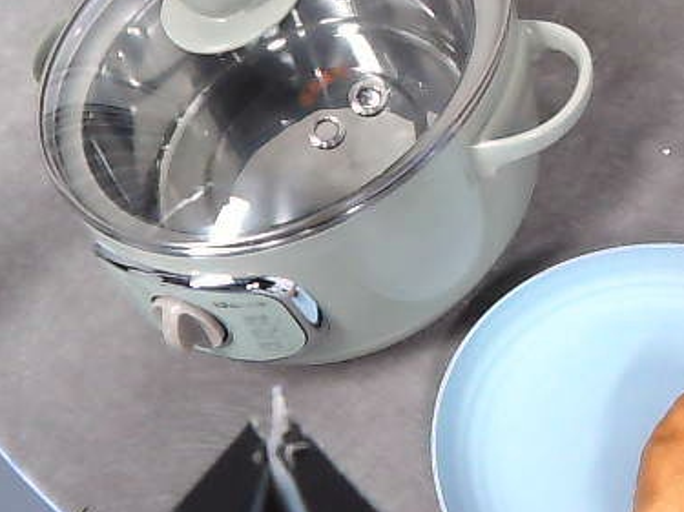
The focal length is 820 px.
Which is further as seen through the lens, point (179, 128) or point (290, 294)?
point (179, 128)

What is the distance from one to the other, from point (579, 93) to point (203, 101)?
8.95 inches

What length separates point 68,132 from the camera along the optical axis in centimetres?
40.3

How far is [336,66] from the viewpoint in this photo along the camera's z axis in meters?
0.495

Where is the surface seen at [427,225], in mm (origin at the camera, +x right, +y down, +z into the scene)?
(37, -13, 361)

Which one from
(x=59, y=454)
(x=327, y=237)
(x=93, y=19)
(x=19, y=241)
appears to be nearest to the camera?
(x=327, y=237)

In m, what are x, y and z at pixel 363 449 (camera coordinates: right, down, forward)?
(0.011, 0.099, 0.421)

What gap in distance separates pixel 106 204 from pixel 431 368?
0.609 ft

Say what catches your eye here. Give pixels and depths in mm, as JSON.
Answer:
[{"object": "plate", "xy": [551, 378], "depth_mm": 410}]

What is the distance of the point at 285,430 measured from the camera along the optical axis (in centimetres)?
12.4

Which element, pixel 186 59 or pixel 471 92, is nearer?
pixel 471 92

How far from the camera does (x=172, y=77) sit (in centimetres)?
47.0

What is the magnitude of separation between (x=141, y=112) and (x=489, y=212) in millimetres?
206

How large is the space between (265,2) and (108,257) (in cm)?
13.6

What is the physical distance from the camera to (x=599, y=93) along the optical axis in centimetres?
49.4

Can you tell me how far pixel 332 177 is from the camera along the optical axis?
46.7 cm

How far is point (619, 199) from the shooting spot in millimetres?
457

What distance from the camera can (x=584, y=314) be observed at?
0.418 m
